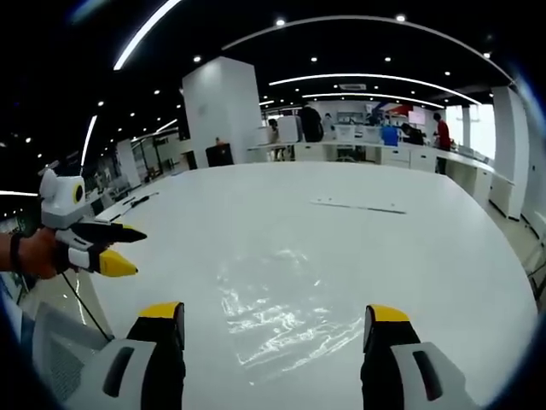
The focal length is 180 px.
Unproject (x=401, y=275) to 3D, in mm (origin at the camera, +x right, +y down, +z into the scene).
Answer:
(216, 101, 237)

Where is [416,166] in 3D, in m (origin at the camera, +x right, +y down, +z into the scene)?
(1.915, -0.664, 1.786)

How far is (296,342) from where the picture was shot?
0.183 meters

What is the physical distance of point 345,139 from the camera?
2078 millimetres

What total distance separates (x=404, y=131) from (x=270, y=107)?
441.6 cm

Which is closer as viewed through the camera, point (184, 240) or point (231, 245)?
point (231, 245)

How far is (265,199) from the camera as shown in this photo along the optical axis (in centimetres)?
59.9

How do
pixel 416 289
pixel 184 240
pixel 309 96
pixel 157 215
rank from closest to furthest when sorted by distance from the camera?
pixel 416 289
pixel 184 240
pixel 157 215
pixel 309 96

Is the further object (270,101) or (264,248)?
(270,101)

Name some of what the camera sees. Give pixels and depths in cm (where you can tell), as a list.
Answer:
- table (444, 256)
- bag (273, 278): 29.1 cm

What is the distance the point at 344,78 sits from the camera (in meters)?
4.065

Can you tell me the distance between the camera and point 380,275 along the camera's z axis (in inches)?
9.86

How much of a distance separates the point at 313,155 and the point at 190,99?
2.380 meters

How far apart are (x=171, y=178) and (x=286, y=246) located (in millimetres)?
1437

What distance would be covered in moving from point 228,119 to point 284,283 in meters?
2.696

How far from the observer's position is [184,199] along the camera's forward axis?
0.747 metres

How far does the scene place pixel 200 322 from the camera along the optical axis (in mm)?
217

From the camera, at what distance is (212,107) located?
2351 millimetres
